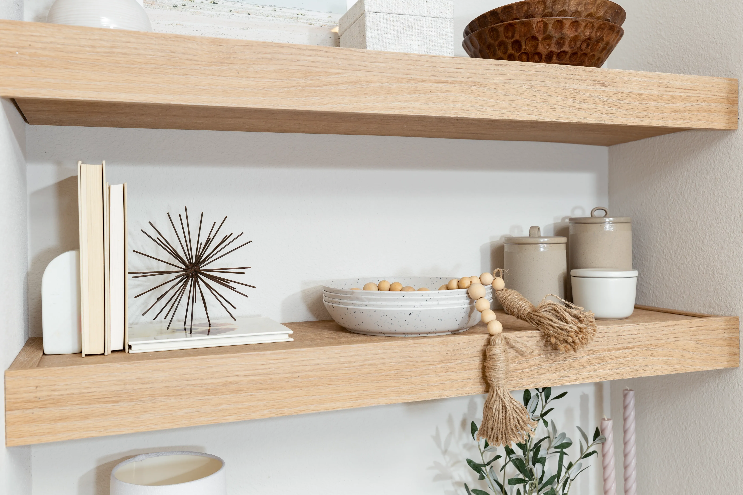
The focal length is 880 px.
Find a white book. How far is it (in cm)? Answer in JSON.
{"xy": [116, 264], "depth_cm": 107.8}
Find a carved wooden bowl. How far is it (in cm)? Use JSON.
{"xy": [547, 41], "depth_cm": 122.5}
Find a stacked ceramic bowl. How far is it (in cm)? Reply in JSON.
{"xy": [401, 306], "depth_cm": 115.8}
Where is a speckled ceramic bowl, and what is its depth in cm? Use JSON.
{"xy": [406, 281], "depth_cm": 136.0}
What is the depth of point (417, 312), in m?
1.156
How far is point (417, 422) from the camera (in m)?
1.433
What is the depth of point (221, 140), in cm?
131.6
